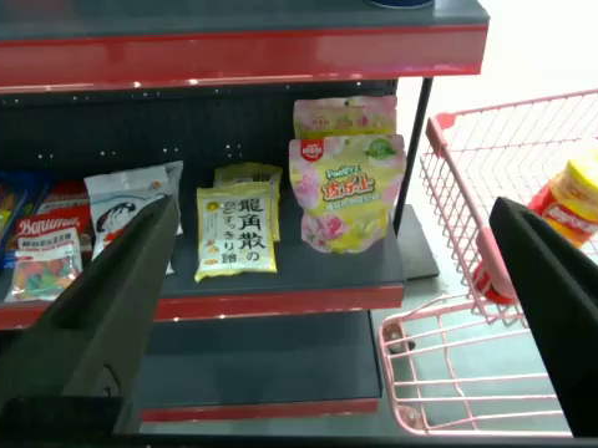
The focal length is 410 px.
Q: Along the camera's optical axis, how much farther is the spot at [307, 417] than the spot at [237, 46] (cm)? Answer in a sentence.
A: The extra depth of the spot at [307, 417] over the spot at [237, 46] is 63.9 centimeters.
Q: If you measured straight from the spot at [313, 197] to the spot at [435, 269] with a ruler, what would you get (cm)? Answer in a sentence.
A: A string stretched from the spot at [313, 197] to the spot at [435, 269] would measure 74.6 centimeters.
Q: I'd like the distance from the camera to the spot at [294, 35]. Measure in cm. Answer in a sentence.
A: The range from the camera to the spot at [294, 35] is 33.6 centimeters.
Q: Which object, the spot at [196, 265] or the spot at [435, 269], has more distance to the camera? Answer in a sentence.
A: Looking at the spot at [196, 265] and the spot at [435, 269], the one further back is the spot at [435, 269].
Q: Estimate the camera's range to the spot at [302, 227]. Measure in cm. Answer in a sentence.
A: Seen from the camera, the spot at [302, 227] lies at a depth of 69.4 centimeters.
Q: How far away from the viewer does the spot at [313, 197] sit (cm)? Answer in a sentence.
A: The z-distance from the camera to the spot at [313, 197] is 62.4 centimeters.
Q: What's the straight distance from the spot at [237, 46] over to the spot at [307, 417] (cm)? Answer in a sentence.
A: The spot at [307, 417] lies at a distance from the spot at [237, 46] of about 88.3 centimeters.
